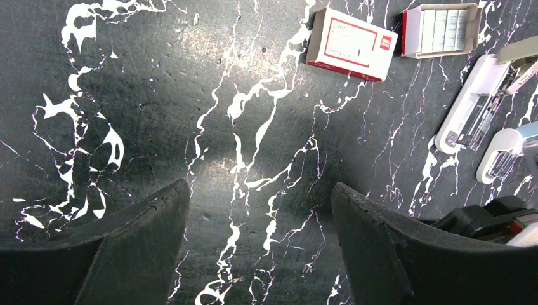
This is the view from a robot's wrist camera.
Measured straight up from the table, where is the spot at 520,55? Its height is 1.4 inches.
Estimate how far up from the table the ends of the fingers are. I'd estimate 2.7 inches.
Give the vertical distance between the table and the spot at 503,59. Its height is 0.9 inches.
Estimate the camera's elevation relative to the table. The camera is at 7.9 inches.
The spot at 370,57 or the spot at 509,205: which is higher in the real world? It's the spot at 509,205.
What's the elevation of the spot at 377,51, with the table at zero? It's 0.6 inches up.
